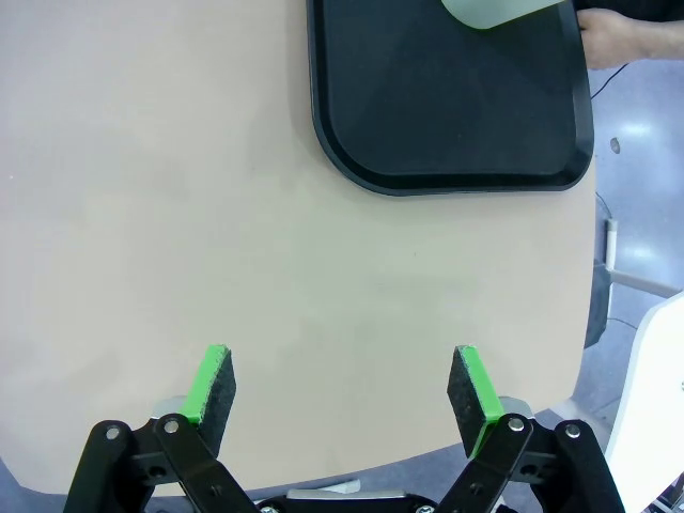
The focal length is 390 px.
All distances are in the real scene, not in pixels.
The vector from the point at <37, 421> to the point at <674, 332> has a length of 80.3 centimetres.
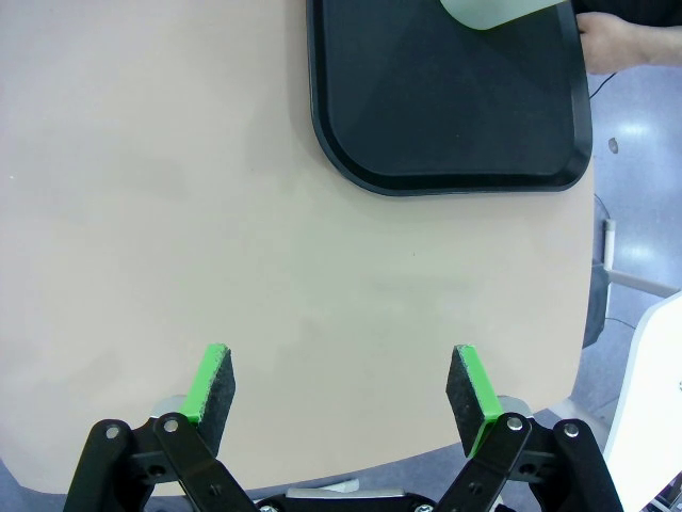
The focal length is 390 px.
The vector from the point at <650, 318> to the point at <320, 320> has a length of 46.3 centimetres.
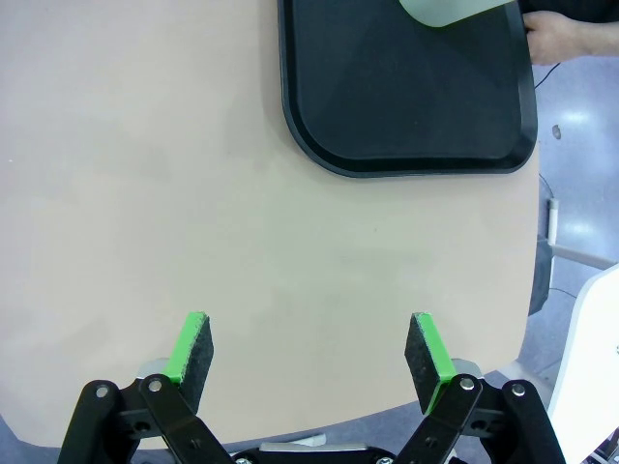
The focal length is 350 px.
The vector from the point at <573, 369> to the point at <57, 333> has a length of 68.8 centimetres.
